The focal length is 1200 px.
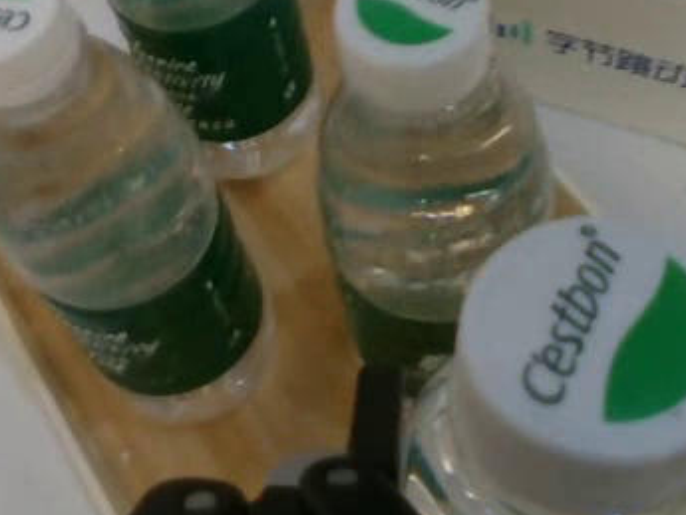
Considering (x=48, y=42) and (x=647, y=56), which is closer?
(x=48, y=42)

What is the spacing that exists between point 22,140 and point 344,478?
0.16m

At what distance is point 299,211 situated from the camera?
443 millimetres

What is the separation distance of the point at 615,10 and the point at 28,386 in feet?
0.78

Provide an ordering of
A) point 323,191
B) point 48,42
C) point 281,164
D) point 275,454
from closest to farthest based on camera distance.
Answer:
point 48,42 < point 323,191 < point 275,454 < point 281,164

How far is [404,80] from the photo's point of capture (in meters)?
0.24

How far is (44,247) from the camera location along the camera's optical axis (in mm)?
300

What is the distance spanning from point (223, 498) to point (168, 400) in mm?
249

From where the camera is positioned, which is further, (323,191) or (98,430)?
(98,430)

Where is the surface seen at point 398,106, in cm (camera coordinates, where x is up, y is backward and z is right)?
(3.1, -24.9, 1.2)

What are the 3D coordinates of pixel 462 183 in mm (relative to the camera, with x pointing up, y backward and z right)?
(16, -266, 26)

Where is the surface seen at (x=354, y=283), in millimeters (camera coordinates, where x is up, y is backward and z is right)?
(-7, -309, 3)

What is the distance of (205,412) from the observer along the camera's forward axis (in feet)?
1.30

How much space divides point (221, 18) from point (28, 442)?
0.16m

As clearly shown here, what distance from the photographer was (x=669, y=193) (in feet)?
1.40

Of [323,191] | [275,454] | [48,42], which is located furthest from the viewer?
[275,454]

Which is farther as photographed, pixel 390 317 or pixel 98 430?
pixel 98 430

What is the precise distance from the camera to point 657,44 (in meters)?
0.40

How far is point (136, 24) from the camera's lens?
37.3 cm

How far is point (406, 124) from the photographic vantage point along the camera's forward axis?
0.834ft

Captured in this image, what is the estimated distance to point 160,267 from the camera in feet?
1.03

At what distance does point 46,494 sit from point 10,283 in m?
0.08

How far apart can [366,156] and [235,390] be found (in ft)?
0.50
